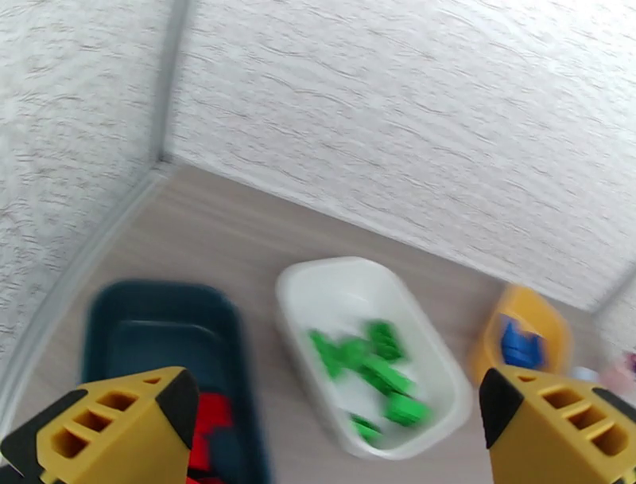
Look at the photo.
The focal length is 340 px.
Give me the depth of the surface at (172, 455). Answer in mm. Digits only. 71
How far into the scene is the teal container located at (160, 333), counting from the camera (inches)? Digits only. 13.0
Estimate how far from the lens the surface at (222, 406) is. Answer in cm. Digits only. 28.3
